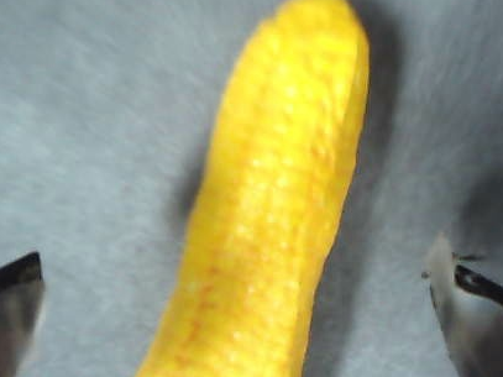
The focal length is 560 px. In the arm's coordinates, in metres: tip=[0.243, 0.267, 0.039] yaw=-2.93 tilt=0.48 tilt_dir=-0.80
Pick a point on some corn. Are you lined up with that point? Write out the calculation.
Corn: at (226, 354)
Going straight down, the gripper lands at: (242, 269)
Gap right in the image ≈ 0.001 m
Gap up in the image ≈ -0.016 m
Image right, in the arm's axes = (cos(yaw), sin(yaw)) = (cos(-2.93), sin(-2.93)) = (-0.978, -0.210)
Image up, in the arm's axes = (-sin(yaw), cos(yaw)) = (0.210, -0.978)
Move = gap right × image right + gap up × image up = 0.001 × (-0.978, -0.210) + (-0.016) × (0.210, -0.978) = (-0.004, 0.015) m
New position = tip + move = (0.243, 0.267) + (-0.004, 0.015) = (0.239, 0.282) m
Distance to move = √((-0.004)² + 0.015²) = 0.016 m
Lined up (within 0.02 m)? 0.016 < 0.02, so yes
